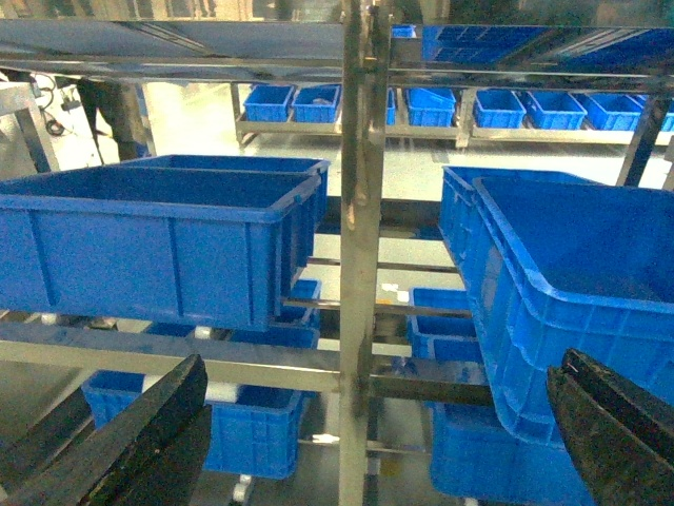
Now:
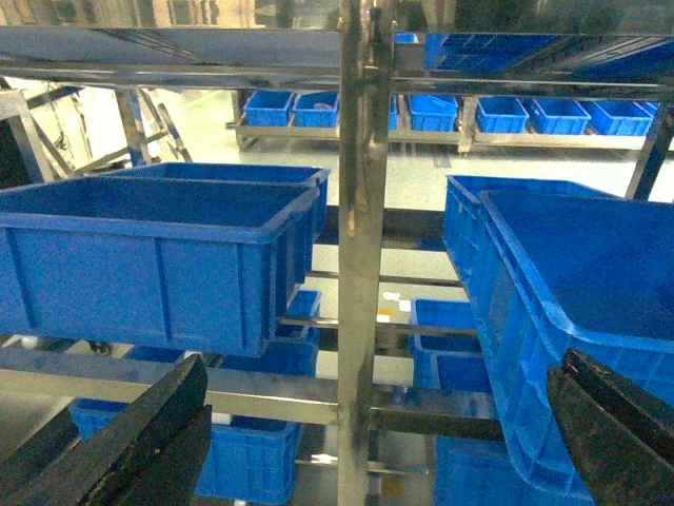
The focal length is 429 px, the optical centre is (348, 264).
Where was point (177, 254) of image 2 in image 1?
[188, 234]
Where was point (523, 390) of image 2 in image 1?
[510, 353]
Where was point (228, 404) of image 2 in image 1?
[235, 373]
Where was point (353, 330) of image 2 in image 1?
[354, 300]
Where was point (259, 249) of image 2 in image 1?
[266, 228]
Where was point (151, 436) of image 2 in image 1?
on the gripper
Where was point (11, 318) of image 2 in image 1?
[32, 297]
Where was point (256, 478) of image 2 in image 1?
[261, 453]
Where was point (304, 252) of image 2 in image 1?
[307, 237]
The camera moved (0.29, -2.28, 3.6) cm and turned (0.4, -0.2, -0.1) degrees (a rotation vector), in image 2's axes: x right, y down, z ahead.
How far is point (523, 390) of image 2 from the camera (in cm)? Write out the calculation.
Match in image 1: (510, 353)
Lens distortion: small
With the camera's turn undone = (510, 353) rotated by (-0.4, 0.2, 0.1) degrees = (512, 357)
Parallax in y = 357 − 390 = -33 px
Pixels from centre = 357 − 264 = 93 px
Depth = (focal length × move down − pixels from centre × move ahead) ÷ parallax = (429 × (-2.28) − 93 × 3.6) ÷ (-33) = (-978.12 − 334.8) ÷ (-33) = -1312.92 ÷ (-33) = 39.8 cm
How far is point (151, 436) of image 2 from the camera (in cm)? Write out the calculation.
Match in image 1: it moves with the camera, so can't triangulate
Estimated depth ≈ 8.0 cm
